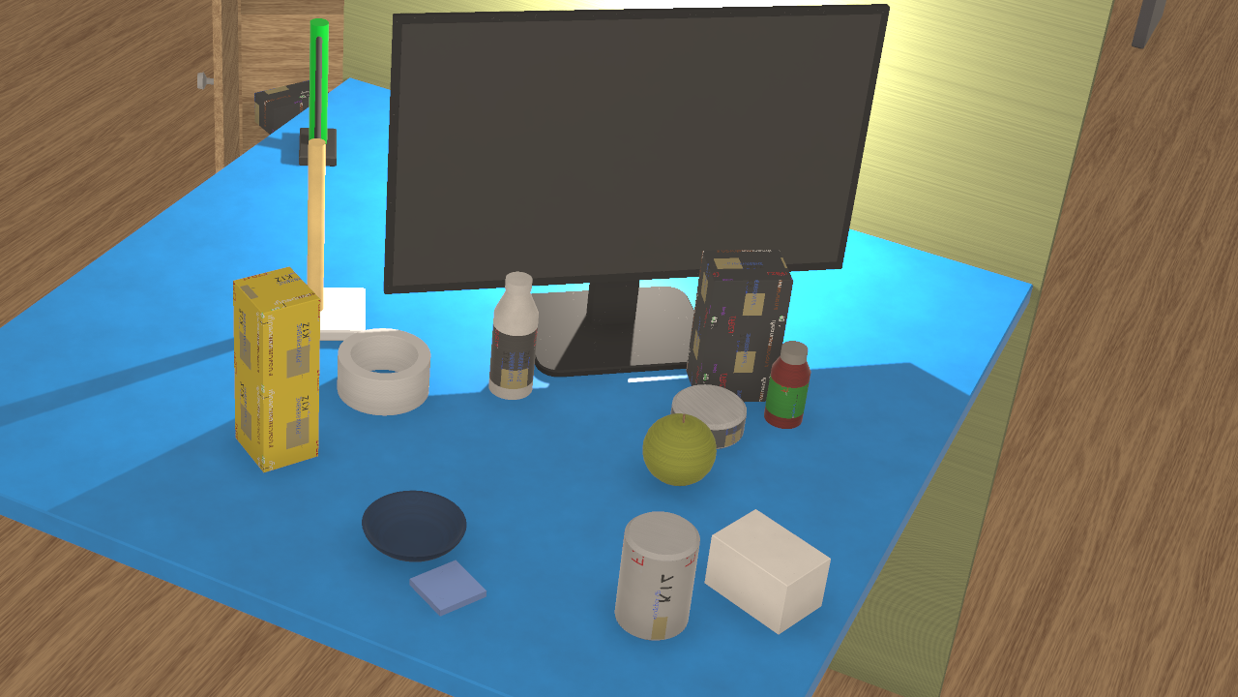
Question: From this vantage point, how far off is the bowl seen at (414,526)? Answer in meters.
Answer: 2.08 m

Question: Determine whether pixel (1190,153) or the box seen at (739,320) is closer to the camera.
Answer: the box seen at (739,320)

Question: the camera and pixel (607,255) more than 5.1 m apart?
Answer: nope

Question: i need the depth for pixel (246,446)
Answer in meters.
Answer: 2.16 m

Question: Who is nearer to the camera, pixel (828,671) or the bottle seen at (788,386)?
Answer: the bottle seen at (788,386)

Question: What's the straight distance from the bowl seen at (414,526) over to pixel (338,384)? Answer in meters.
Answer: 0.25 m

